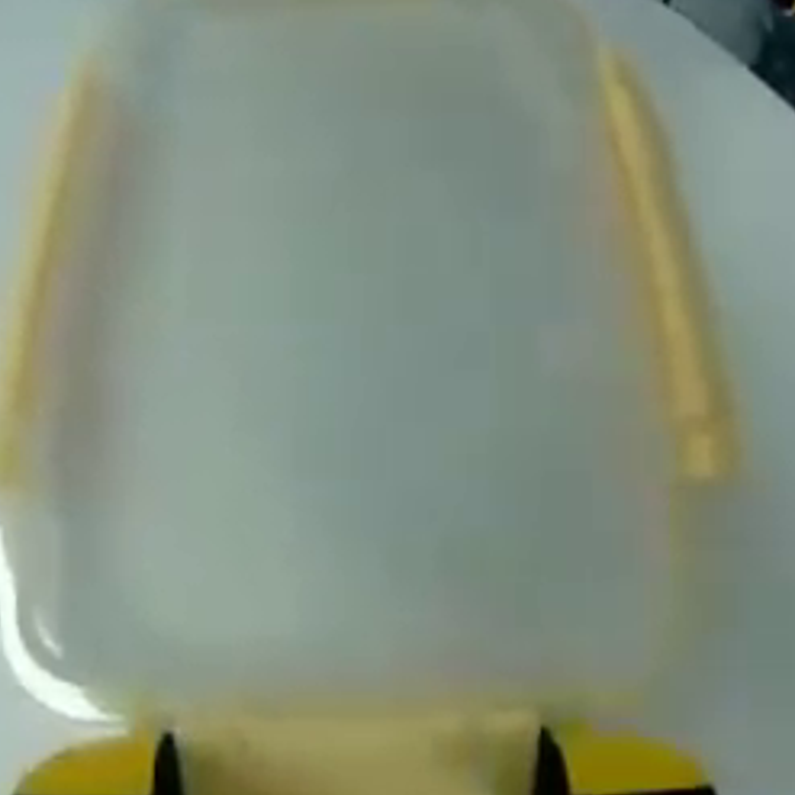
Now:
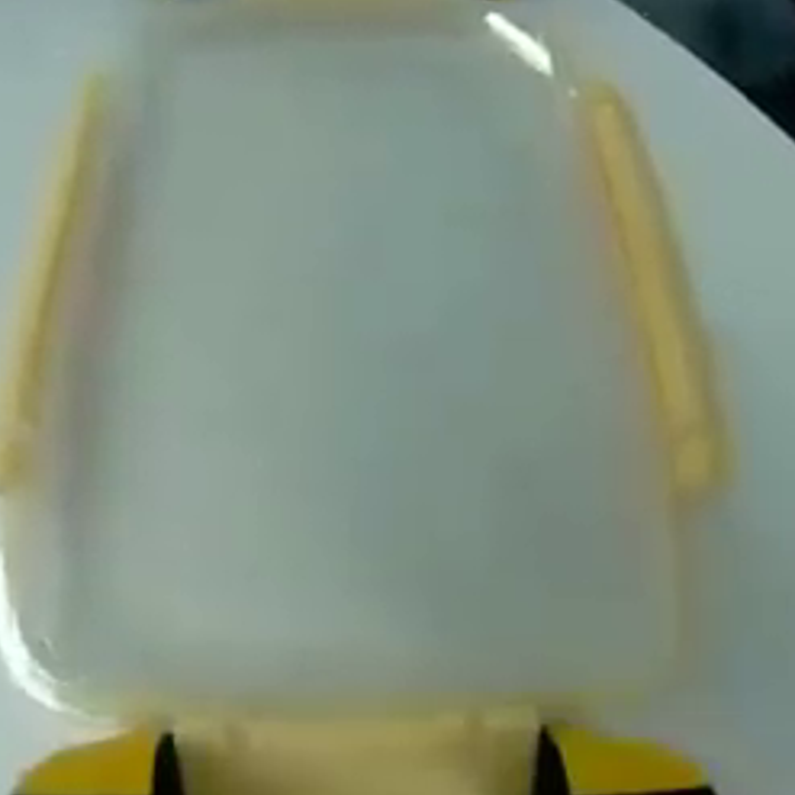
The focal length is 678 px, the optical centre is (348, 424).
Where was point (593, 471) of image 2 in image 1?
[603, 460]
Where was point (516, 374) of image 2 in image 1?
[522, 361]
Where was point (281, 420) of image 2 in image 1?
[281, 413]
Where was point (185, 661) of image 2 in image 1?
[190, 664]
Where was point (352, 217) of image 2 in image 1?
[349, 198]
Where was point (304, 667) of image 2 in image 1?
[311, 668]
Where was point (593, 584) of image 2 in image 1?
[603, 576]
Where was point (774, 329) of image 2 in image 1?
[784, 310]
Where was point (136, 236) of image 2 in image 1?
[126, 224]
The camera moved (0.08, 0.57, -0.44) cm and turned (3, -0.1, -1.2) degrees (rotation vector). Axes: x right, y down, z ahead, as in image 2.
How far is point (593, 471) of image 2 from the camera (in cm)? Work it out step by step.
In image 1: (603, 460)
Lens distortion: too large to triangulate
Depth by eye ≈ 14.0 cm
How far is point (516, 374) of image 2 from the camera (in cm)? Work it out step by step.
In image 1: (522, 361)
Lens distortion: small
With the camera's turn undone = (522, 361) rotated by (-3, 0.1, 1.2) degrees = (524, 400)
Shift in y = 400 − 374 = 26 px
Pixels from centre = 400 − 424 = -24 px
Depth = (focal length × move down − pixels from centre × move ahead) / shift = (678 × 0.57 − (-24) × (-0.44)) / 26 = (386.46 − 10.56) / 26 = 375.9 / 26 = 14.5 cm
